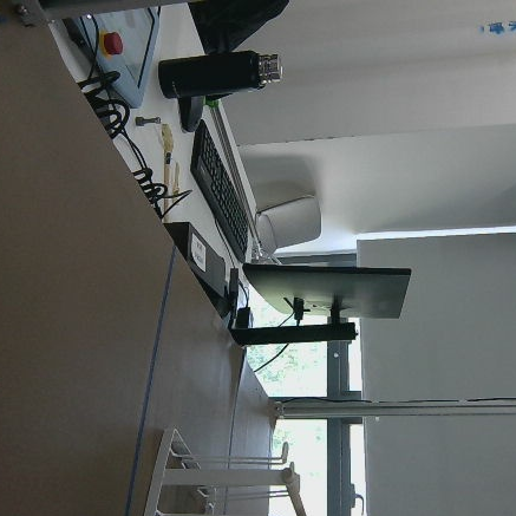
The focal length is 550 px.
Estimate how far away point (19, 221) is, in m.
0.444
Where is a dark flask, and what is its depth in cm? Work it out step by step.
Location: (221, 73)
Endpoints: (160, 80), (280, 68)
Span in pixels = sqrt((280 - 160)^2 + (80 - 68)^2) = 121 px
Real span: about 22.5 cm
Depth = focal length * real span / span in pixels = 550 * 22.5 / 121 = 102.3 cm
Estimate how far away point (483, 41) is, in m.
2.265
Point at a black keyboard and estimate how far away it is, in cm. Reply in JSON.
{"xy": [208, 170], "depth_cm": 124.9}
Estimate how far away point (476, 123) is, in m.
2.238
